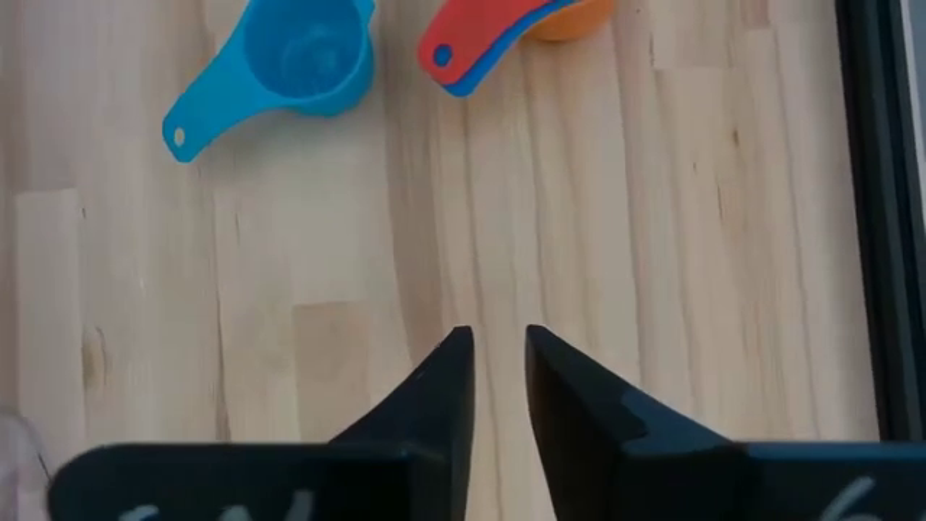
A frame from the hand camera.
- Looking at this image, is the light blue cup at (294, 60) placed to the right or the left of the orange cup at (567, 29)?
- Left
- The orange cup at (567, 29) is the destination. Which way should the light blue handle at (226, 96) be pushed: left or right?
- Right
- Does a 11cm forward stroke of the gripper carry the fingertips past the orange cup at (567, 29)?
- No
